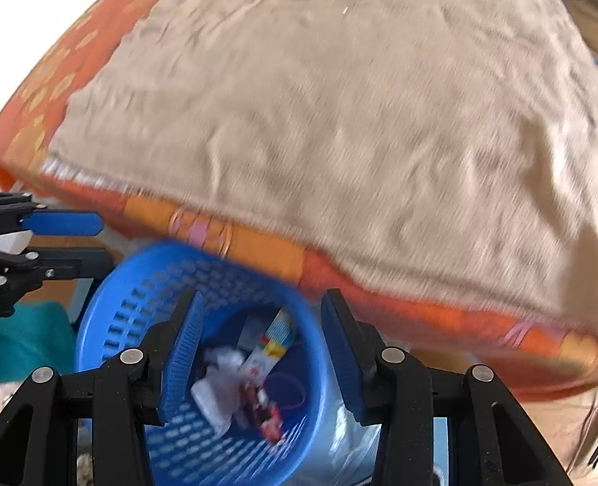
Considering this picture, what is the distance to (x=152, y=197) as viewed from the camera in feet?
0.759

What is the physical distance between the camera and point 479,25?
0.760ft

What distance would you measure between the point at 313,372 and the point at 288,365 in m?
0.239

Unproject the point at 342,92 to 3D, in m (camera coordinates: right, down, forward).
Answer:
(0.036, -0.116, 0.221)

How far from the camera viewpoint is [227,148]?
0.226 m

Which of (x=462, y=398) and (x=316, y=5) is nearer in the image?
(x=462, y=398)

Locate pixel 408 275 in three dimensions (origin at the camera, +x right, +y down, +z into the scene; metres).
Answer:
(0.066, 0.020, 0.180)

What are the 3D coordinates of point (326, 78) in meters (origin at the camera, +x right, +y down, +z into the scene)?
(0.025, -0.133, 0.229)

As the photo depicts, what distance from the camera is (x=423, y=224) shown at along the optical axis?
18.3cm

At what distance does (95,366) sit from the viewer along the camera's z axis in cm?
26.2

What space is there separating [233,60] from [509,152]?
256 mm

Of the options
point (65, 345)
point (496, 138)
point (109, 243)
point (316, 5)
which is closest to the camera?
point (496, 138)

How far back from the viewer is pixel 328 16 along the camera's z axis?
0.867 ft

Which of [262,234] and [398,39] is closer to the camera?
[262,234]

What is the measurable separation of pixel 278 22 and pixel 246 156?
0.182m

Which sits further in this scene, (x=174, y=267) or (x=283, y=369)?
(x=283, y=369)

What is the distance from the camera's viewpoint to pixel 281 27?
269mm

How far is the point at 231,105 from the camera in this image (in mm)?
238

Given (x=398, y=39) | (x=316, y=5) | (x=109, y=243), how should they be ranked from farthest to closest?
(x=109, y=243), (x=316, y=5), (x=398, y=39)

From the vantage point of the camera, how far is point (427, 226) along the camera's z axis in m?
0.182

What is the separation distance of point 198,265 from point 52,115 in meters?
0.351

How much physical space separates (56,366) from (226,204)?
1.312 feet

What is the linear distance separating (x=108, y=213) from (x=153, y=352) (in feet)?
0.762
